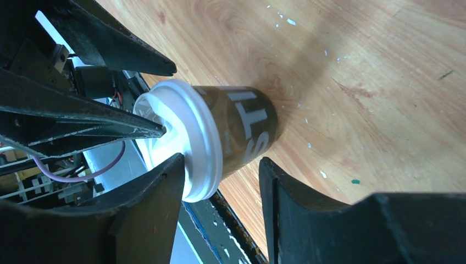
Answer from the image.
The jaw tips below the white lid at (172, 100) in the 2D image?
yes
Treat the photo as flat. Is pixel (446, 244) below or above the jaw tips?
below
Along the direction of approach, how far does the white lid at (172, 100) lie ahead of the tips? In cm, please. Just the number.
2.7
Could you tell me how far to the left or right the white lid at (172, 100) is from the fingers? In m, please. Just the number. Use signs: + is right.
-0.031
